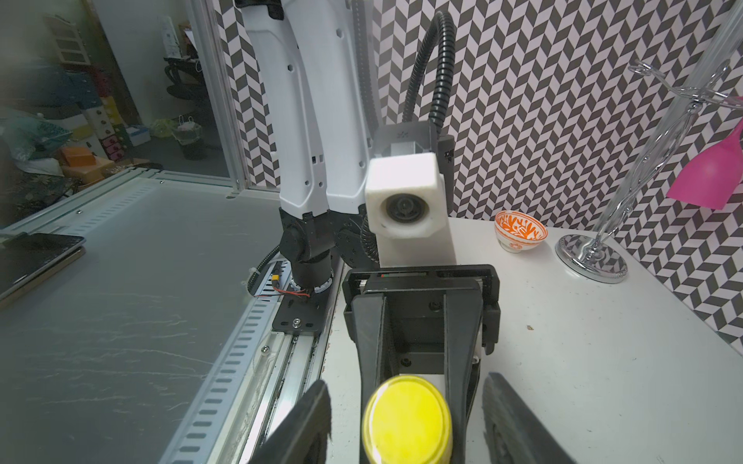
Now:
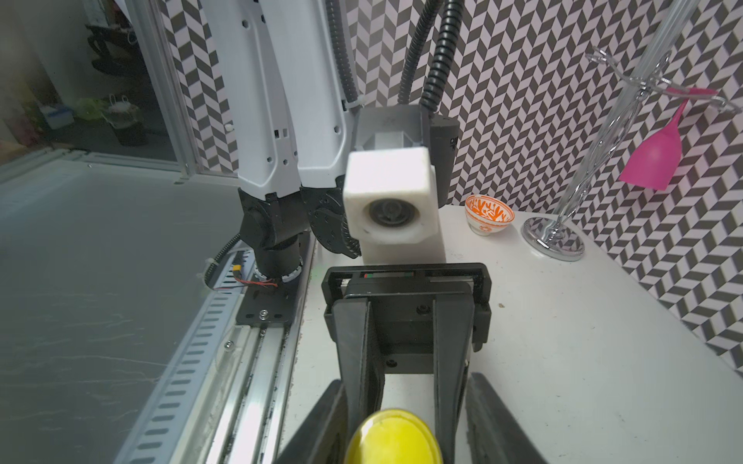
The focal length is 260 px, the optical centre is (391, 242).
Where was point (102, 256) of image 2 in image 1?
[166, 262]
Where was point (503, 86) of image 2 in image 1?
[538, 101]
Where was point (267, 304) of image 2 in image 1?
[300, 313]
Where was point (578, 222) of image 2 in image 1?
[622, 240]
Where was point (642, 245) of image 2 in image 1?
[698, 269]
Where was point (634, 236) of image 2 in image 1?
[688, 258]
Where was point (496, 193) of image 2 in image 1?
[529, 208]
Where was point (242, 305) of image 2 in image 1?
[278, 313]
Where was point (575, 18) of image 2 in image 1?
[617, 29]
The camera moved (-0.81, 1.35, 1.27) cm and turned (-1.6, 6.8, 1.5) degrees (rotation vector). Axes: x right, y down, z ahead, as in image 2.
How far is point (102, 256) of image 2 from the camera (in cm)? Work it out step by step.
Same point in image 1: (166, 262)
Lens distortion: small
Corrected for the turn = (166, 262) rotated by (1.6, -6.8, -1.5) degrees = (107, 264)
Disparity in y = 264 − 256 = 8 px, too small to triangulate
Estimated depth ≈ 38.6 cm
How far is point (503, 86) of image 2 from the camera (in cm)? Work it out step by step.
Same point in image 1: (538, 101)
Lens distortion: small, but non-square pixels can throw off triangulation
Estimated depth ≈ 58.4 cm
